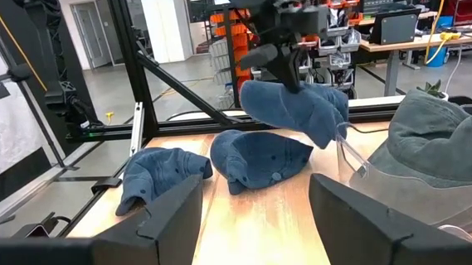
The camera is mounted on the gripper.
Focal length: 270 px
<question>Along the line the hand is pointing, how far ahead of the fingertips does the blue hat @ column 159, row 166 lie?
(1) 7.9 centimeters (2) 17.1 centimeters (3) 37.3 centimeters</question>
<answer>3</answer>
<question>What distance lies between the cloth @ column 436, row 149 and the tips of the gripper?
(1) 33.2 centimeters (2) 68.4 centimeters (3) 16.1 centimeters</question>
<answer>1</answer>
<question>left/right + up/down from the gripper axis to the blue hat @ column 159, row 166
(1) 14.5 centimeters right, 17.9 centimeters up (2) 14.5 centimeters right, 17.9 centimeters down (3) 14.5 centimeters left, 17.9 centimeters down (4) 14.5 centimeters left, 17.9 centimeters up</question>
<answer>3</answer>
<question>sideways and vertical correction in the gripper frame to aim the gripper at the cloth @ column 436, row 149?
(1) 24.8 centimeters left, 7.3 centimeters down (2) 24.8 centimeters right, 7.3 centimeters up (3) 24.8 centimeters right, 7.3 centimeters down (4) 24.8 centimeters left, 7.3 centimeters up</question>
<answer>3</answer>
